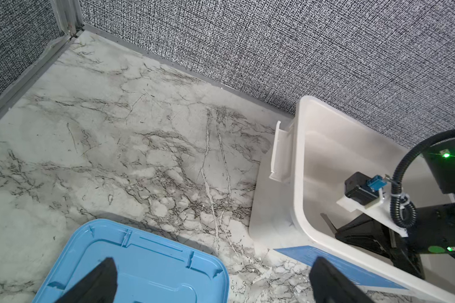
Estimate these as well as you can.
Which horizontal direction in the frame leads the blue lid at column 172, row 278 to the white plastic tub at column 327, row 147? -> right
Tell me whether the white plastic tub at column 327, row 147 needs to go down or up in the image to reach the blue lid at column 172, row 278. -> down
